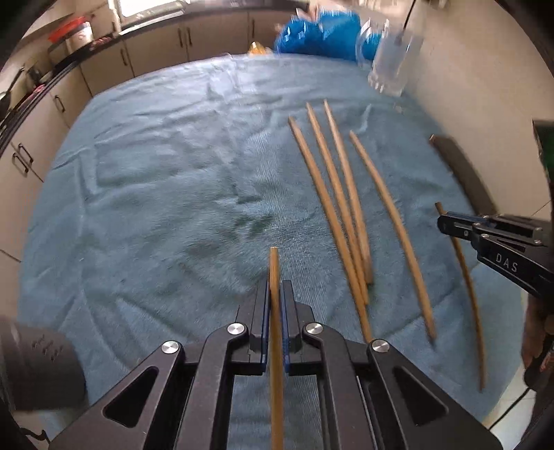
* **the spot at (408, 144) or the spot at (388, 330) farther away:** the spot at (408, 144)
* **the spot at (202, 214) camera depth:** 16.7 cm
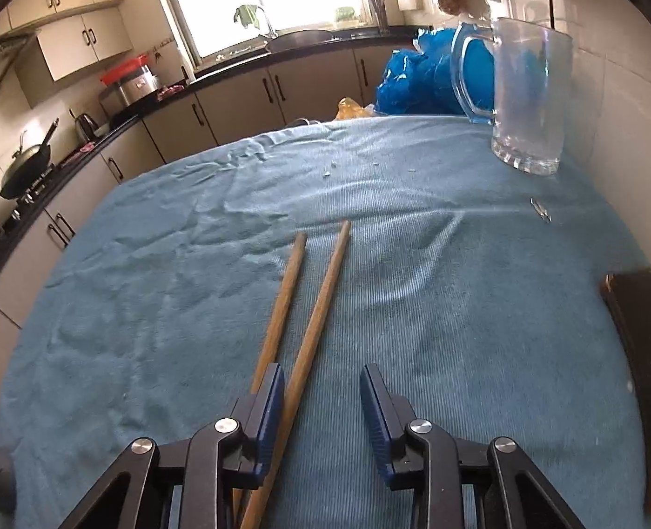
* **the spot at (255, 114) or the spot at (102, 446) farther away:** the spot at (255, 114)
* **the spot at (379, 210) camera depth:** 20.3 cm
